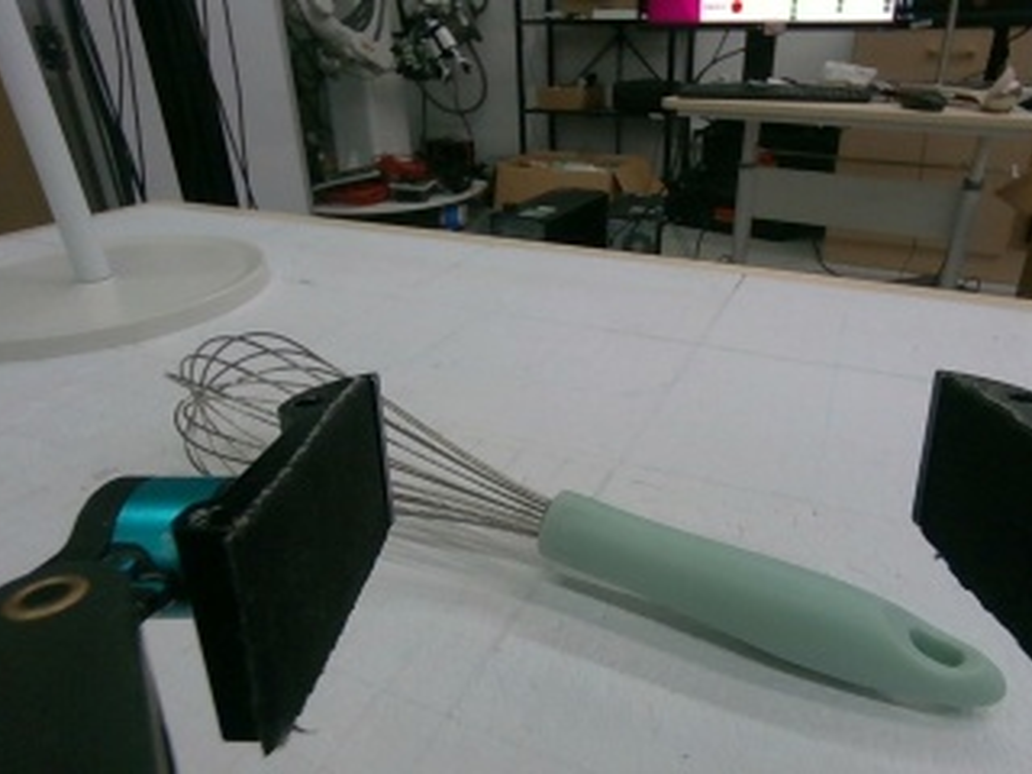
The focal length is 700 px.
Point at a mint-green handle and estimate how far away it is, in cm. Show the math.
Position in the image: (772, 604)
Edge pixels: (547, 518), (1002, 693)
Span in pixels = sqrt((1002 - 547)**2 + (693 - 518)**2) = 487 px
True span ~ 12.5 cm
Depth = focal length * true span / span in pixels = 700 * 12.5 / 487 = 18.0 cm
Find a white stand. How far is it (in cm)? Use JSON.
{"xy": [88, 298], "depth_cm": 42.2}
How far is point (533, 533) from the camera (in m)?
0.236
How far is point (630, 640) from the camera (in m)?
0.201
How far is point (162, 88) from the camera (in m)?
1.315
